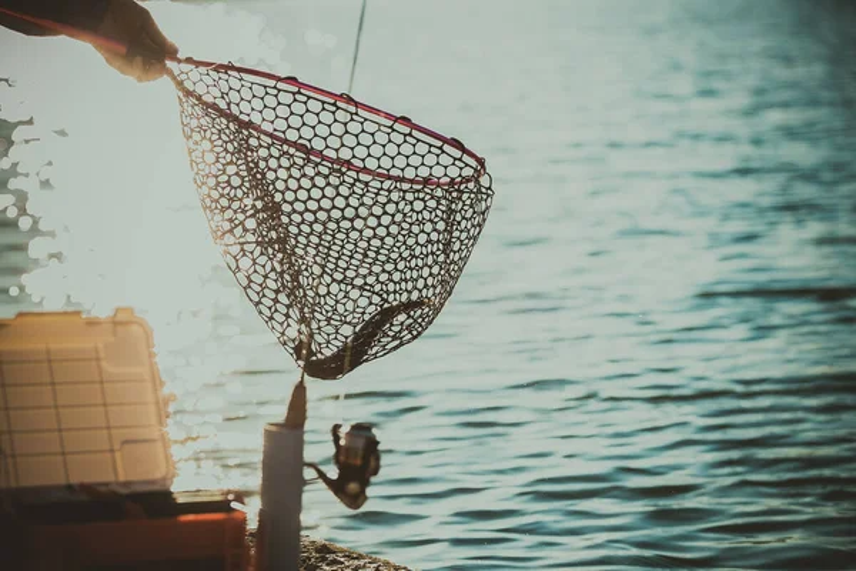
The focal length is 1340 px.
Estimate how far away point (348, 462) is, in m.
3.672
